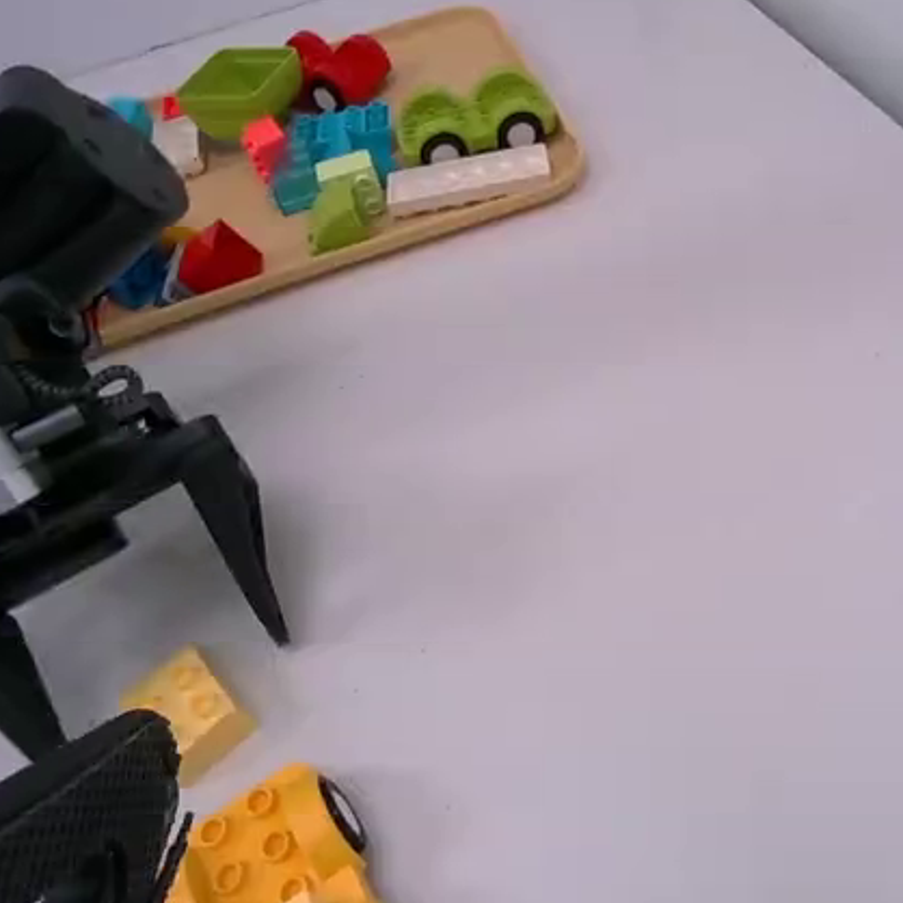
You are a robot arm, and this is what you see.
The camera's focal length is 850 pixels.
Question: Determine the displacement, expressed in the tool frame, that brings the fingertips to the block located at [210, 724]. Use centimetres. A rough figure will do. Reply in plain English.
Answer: Shift 13 cm to the left, 15 cm down and 15 cm forward.

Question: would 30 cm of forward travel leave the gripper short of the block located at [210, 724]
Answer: no

